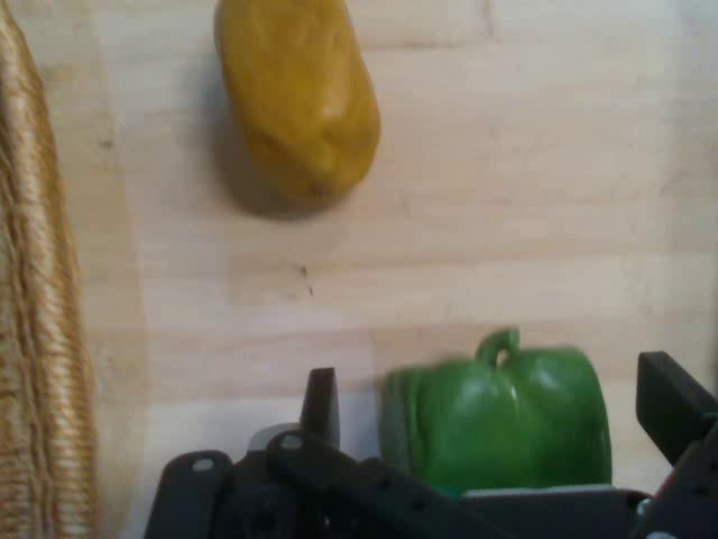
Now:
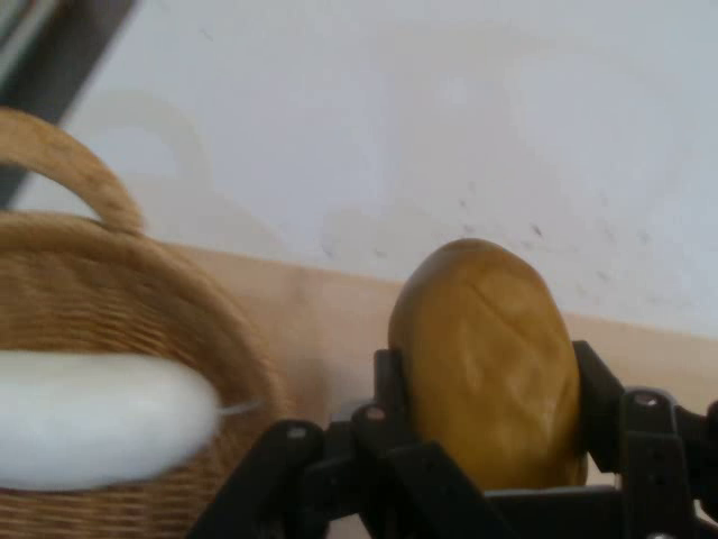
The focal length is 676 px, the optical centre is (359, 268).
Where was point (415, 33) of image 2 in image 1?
out of view
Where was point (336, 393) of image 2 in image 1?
[113, 59]
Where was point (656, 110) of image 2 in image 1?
out of view
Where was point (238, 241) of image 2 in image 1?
out of view
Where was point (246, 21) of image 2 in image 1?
out of view
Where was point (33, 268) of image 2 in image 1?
out of view
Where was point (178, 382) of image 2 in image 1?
out of view
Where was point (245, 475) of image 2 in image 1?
on the gripper
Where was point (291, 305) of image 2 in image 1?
out of view
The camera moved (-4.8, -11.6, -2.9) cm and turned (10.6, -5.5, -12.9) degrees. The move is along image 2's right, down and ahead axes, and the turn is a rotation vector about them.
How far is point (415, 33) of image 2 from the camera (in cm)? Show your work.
Match in image 1: out of view, so can't triangulate
Depth by eye ≈ 44.7 cm
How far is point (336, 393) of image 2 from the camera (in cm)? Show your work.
Match in image 1: (113, 59)
Lens distortion: small
Without the rotation = (113, 59) rotated by (-10.6, 5.5, 12.9) degrees = (228, 154)
Parallax in y = 154 - 393 = -239 px
Pixels from centre = 154 - 268 = -114 px
Depth = (focal length · move down - pixels from centre · move ahead) / parallax = (676 · (-11.6) - (-114) · (-2.9)) / (-239) = (-7841.6 - 330.6) / (-239) = -8172.2 / (-239) = 34.2 cm
